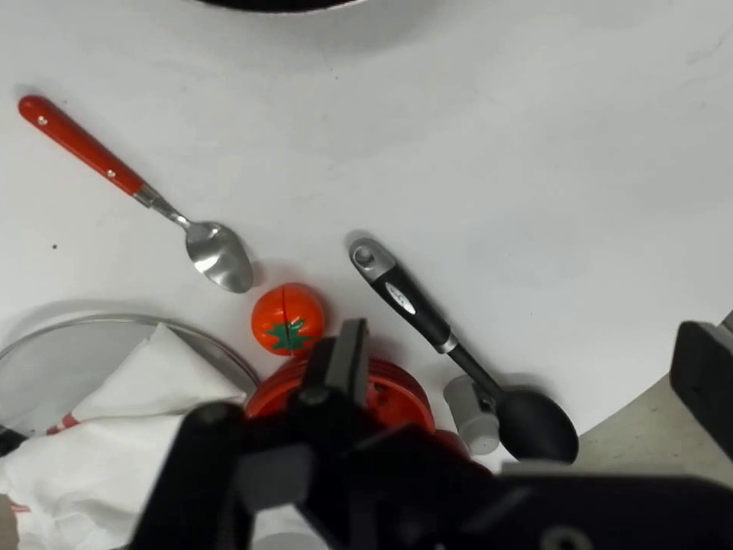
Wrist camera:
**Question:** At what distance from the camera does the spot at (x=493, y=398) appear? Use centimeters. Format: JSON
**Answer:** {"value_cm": 52.3}

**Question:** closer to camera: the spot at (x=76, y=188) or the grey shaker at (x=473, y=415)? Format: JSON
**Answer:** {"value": "spot at (x=76, y=188)"}

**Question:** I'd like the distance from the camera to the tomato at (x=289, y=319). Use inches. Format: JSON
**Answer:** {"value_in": 17.5}

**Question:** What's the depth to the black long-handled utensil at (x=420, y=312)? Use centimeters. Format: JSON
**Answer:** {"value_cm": 46.6}

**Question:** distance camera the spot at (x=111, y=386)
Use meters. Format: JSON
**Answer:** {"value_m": 0.456}

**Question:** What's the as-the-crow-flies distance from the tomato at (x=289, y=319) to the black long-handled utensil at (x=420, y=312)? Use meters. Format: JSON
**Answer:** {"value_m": 0.107}

